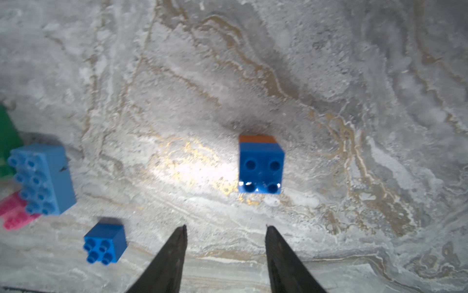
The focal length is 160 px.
1. Suppose you drive the end effector forward by 2.1 cm. Would you still come up short of the blue block at pixel [104, 245]? Answer yes or no.
Yes
2. How close are the fingertips to the blue brick at pixel [262, 157], distance-wise?
5.1 cm
3. need to line the fingers up with the blue block at pixel [104, 245], which way, left or right?
Left
4. Teleop check: in the wrist view, should I jog up or down to line up with the blue block at pixel [104, 245], and how far?
Down by 7.9 cm
